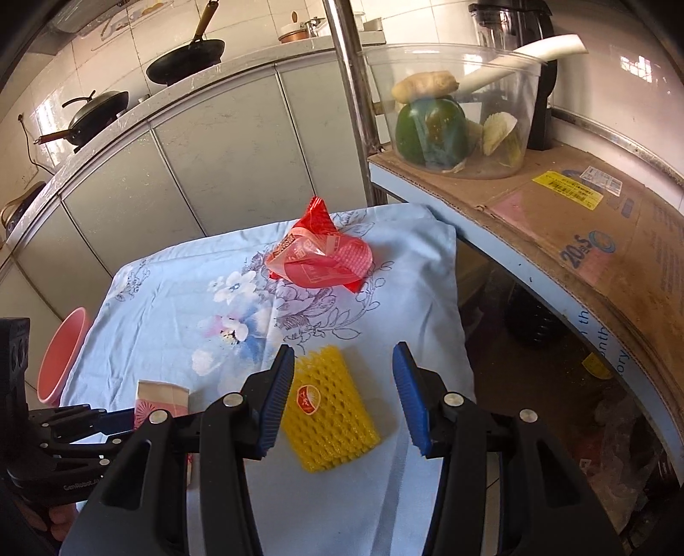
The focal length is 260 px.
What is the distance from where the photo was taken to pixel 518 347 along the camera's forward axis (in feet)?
1.584

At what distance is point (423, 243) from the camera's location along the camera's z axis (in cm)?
23.4

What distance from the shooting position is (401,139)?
0.926 ft

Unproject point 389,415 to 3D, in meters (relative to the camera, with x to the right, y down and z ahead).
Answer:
(0.029, 0.083, 0.148)

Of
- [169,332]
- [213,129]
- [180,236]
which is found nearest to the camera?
[169,332]

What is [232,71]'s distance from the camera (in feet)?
1.622

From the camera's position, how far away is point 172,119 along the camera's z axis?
1.662 ft

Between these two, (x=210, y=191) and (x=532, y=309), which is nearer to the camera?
(x=532, y=309)

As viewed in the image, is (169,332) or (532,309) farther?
(532,309)

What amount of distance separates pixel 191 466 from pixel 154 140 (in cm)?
77.4

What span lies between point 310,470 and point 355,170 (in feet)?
2.977

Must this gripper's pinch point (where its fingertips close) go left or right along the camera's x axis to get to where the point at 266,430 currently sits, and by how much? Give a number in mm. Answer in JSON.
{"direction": "left", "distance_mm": 25}

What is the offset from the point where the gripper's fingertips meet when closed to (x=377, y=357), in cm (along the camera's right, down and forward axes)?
(2.4, 1.7, 5.0)

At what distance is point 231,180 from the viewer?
0.707 meters

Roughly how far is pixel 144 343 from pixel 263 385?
259 millimetres

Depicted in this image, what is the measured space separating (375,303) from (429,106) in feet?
0.715

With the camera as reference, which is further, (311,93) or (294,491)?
(311,93)

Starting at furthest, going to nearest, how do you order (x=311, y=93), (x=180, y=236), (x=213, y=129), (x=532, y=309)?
(x=180, y=236) → (x=311, y=93) → (x=213, y=129) → (x=532, y=309)

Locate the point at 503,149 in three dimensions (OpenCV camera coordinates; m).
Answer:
(0.185, -0.152, 0.233)

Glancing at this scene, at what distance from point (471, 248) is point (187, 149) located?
747 millimetres

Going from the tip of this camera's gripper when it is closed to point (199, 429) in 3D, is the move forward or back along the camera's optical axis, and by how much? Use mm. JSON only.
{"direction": "back", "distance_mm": 65}

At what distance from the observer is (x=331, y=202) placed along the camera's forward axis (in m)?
0.913

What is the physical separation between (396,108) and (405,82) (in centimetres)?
4.6

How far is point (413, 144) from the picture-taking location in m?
0.271

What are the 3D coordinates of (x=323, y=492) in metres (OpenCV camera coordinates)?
(-0.011, 0.127, 0.121)

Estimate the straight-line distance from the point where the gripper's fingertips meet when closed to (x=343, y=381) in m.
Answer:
0.040

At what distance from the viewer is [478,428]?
6.0 centimetres
